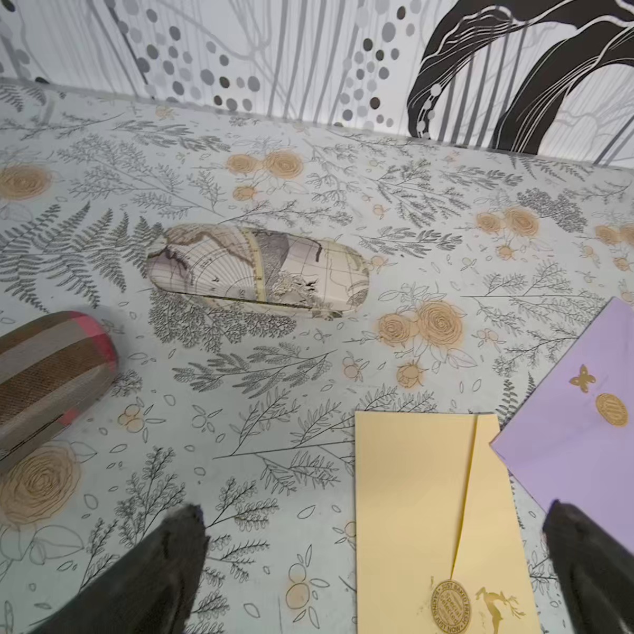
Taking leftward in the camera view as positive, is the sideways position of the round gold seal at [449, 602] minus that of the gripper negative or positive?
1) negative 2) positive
1) negative
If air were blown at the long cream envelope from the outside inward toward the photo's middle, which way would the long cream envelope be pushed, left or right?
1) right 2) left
2) left
